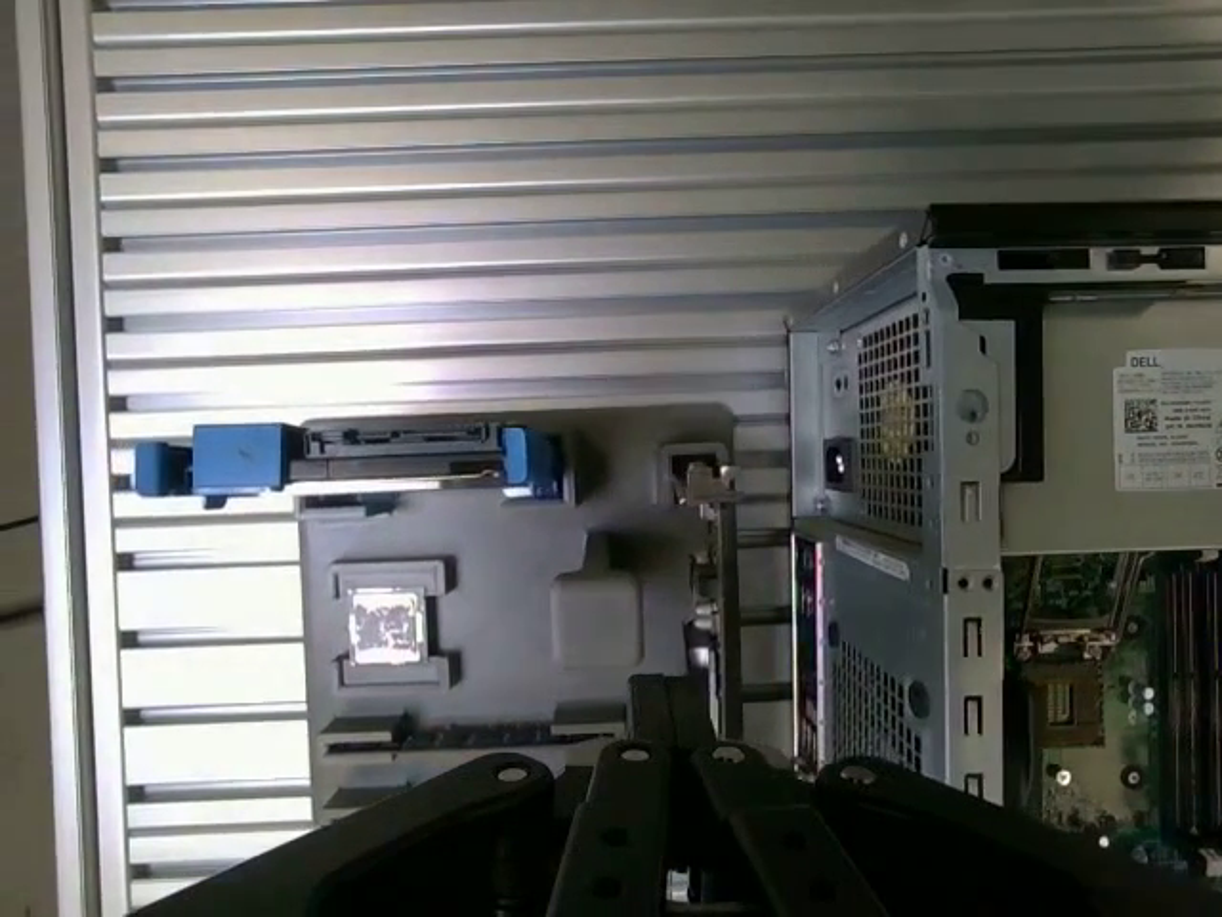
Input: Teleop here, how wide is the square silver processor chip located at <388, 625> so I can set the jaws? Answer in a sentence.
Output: Edge to edge, the square silver processor chip located at <388, 625> spans 4 centimetres.
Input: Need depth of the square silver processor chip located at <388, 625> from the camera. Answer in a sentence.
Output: Measured from the camera, the square silver processor chip located at <388, 625> is 36 centimetres away.
